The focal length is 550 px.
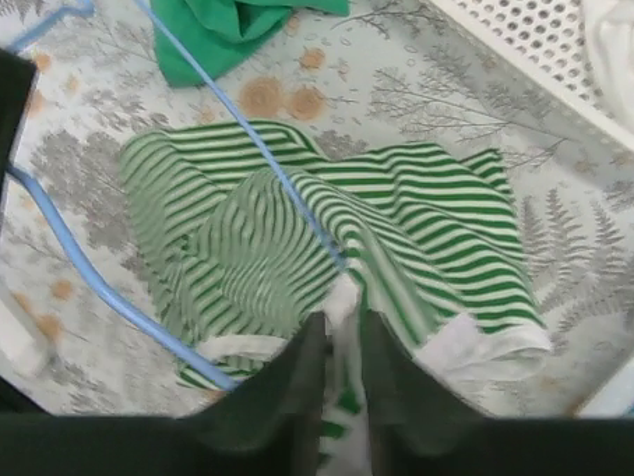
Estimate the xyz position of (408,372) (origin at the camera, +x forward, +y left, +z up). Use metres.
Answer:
(0.096, -0.016, -0.024)

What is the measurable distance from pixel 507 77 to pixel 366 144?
0.397 feet

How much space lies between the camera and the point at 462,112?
42.6cm

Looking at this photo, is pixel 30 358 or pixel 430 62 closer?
pixel 430 62

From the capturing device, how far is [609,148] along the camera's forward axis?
0.392 metres

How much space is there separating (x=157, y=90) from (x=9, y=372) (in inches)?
11.50

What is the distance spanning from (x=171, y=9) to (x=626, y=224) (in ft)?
1.347

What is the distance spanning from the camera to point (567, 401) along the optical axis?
0.382 meters

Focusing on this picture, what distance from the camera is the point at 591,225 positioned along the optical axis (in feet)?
1.281

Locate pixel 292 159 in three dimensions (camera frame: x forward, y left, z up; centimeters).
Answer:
(44.2, 1.9, 6.2)

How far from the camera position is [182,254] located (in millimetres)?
437

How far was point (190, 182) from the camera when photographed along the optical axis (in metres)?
0.455

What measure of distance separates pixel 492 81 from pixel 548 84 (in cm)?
9.9

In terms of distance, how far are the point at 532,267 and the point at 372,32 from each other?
0.754 feet

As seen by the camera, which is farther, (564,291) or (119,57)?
(119,57)

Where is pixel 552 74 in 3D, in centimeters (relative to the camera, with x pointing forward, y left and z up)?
(40.4, -17.7, 12.3)

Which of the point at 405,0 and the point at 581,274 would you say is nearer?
the point at 581,274

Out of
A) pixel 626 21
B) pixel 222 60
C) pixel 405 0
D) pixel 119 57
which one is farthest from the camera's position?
pixel 119 57

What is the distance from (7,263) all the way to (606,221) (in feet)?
1.716

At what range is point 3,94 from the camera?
140mm

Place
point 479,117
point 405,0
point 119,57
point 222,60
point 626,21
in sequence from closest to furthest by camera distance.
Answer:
1. point 626,21
2. point 479,117
3. point 405,0
4. point 222,60
5. point 119,57

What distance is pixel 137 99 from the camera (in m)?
0.510

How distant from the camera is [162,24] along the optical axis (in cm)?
49.1
